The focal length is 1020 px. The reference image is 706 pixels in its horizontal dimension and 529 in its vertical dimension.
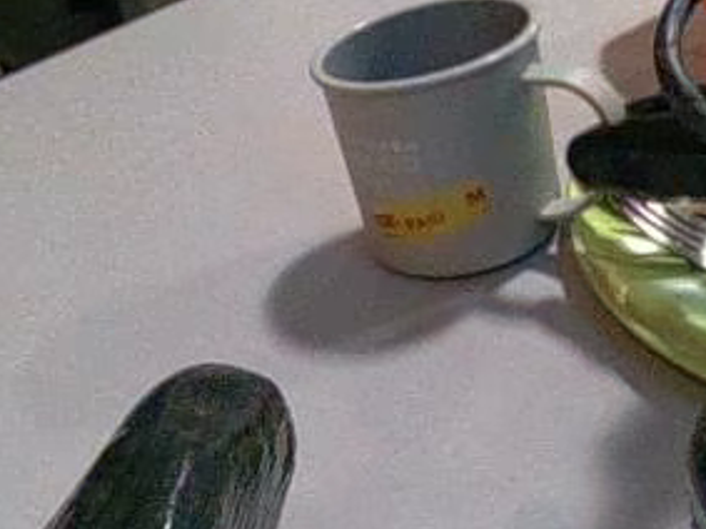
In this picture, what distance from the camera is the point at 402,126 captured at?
33.6cm

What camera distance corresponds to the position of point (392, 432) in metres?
0.307

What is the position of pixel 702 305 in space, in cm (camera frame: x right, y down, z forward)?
(10.9, 1.3, 30.9)

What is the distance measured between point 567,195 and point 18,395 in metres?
0.213

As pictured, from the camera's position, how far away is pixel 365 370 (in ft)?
1.104

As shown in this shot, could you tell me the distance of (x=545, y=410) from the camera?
301 millimetres

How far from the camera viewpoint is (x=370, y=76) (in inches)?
15.24

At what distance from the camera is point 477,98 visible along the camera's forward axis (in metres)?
0.330

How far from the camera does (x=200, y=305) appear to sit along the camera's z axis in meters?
0.393

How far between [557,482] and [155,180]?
28.5 cm

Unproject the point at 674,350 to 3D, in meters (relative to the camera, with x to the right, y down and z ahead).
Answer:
(0.098, 0.026, 0.301)

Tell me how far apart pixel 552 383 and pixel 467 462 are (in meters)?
0.041

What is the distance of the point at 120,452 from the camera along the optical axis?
0.079 meters

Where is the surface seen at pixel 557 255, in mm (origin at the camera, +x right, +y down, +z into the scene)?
(75, -3, 366)

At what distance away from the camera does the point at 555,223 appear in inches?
14.57

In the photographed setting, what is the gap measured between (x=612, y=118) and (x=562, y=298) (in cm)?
6.3

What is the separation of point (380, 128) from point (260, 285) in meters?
0.089
